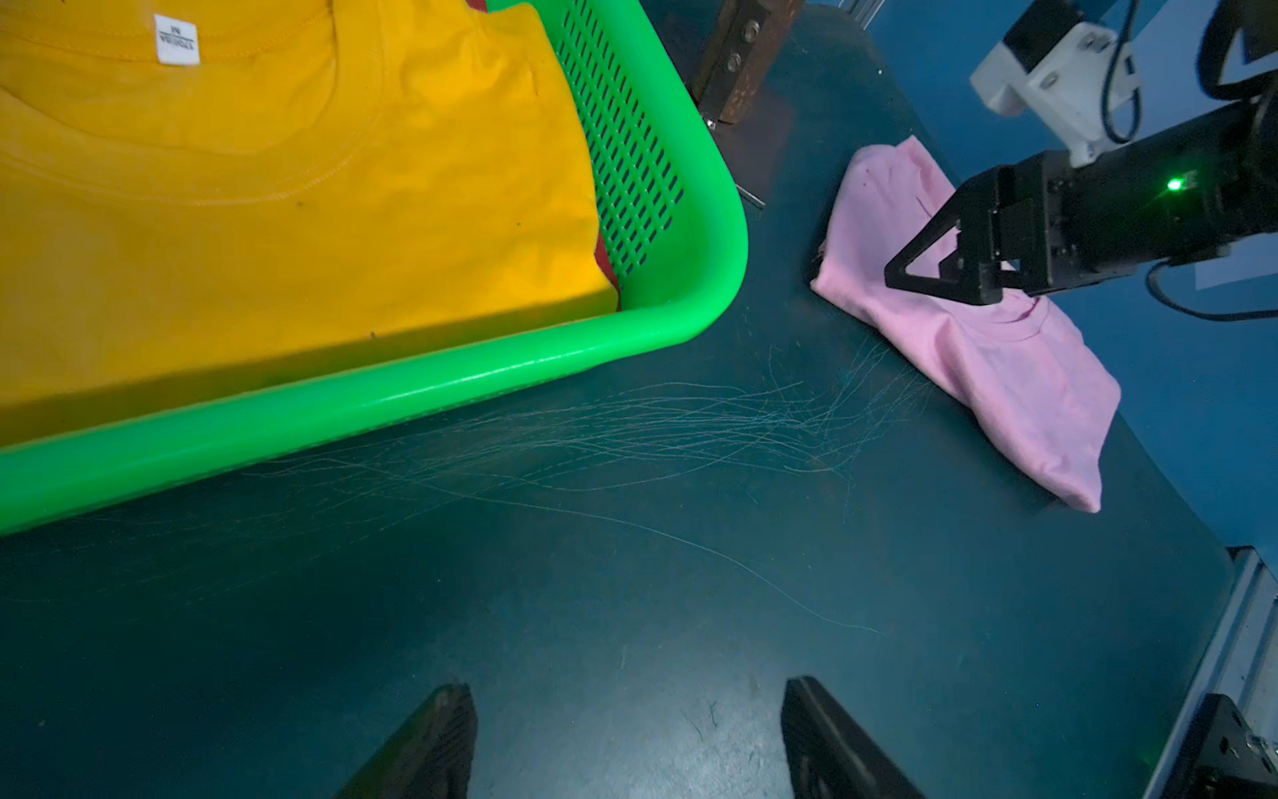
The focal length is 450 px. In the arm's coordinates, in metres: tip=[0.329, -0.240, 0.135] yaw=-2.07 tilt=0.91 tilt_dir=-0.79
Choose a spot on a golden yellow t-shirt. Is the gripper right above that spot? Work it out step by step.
Golden yellow t-shirt: at (276, 174)
Spot straight below the gripper: (541, 635)
Offset right in the image ≈ -0.134 m
Offset up in the image ≈ 0.175 m
Image right, in the arm's axes = (cos(yaw), sin(yaw)) = (cos(-2.07), sin(-2.07)) = (-0.479, -0.878)
Image up, in the arm's axes = (-sin(yaw), cos(yaw)) = (0.878, -0.479)
Move = offset right * image right + offset up * image up = -0.134 * (-0.479, -0.878) + 0.175 * (0.878, -0.479) = (0.218, 0.034) m
Goal = tip + move = (0.329, -0.240) + (0.218, 0.034) = (0.547, -0.206) m
Distance to move = sqrt(0.218^2 + 0.034^2) = 0.221 m
Lined up (within 0.02 m)? 0.221 >= 0.02, so no
